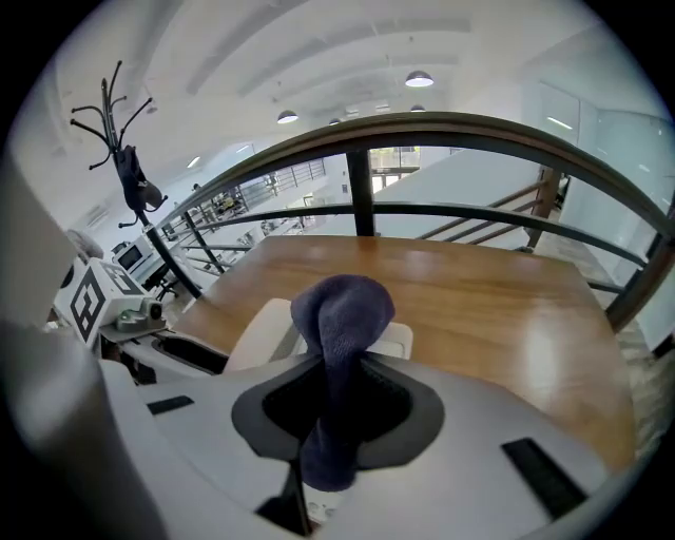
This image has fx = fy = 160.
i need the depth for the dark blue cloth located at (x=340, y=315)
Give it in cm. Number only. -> 10.2
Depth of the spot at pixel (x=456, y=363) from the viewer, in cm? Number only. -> 16.1
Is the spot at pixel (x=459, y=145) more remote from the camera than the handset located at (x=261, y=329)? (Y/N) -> Y
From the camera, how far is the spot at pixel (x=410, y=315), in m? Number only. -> 0.231
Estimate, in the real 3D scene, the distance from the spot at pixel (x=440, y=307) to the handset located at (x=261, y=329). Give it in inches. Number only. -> 10.1
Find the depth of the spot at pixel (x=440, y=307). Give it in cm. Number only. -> 22.9
